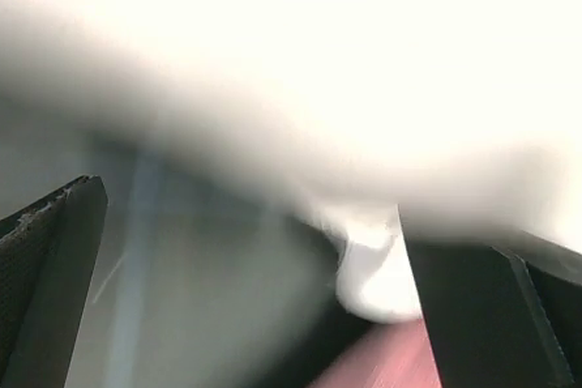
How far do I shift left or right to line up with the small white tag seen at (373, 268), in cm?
I'd say 4.6cm right.
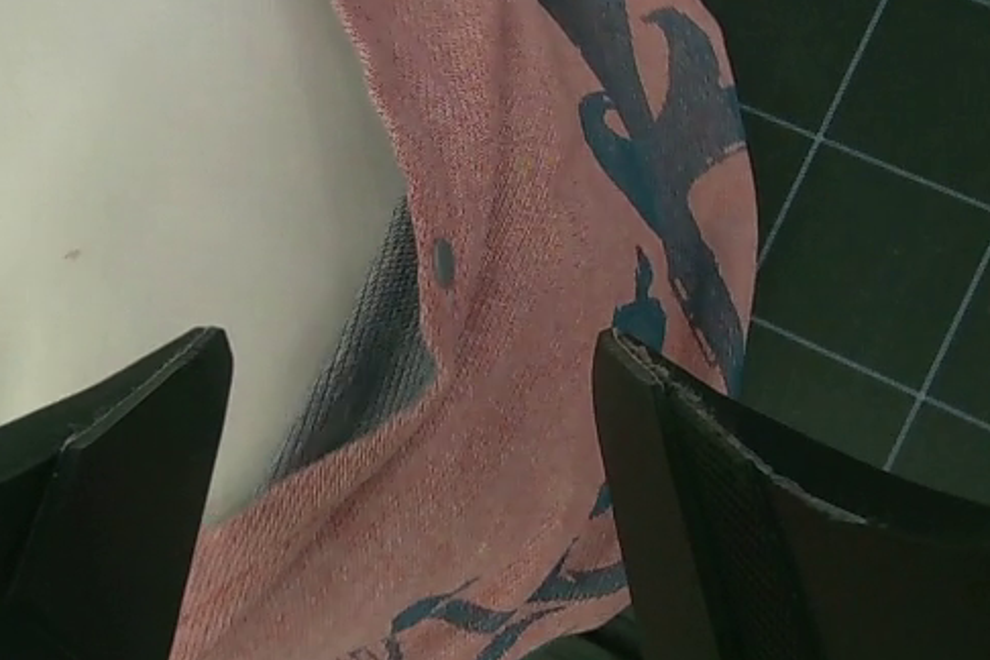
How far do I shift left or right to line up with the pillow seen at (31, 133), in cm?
I'd say 9.7cm left.
